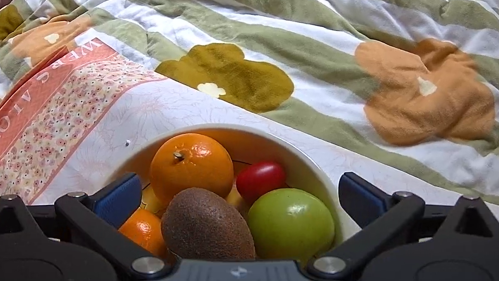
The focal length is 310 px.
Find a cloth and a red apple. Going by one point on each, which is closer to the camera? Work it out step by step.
Cloth: pixel (406, 50), depth ≈ 53.2 cm
Red apple: pixel (261, 177), depth ≈ 21.9 cm
Comparison: 21.9 < 53.2
Closer: red apple
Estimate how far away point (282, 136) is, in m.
0.294
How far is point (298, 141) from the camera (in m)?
0.289
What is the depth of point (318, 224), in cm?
16.6
